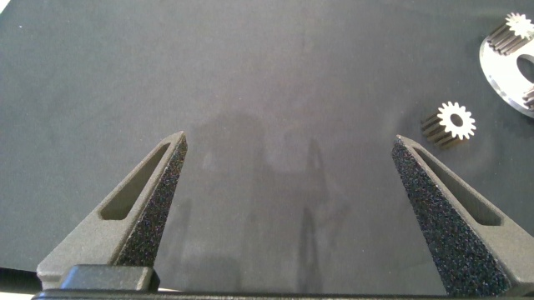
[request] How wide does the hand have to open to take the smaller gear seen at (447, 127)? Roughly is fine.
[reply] 46 millimeters
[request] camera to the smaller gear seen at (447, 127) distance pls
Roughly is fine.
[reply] 262 millimeters
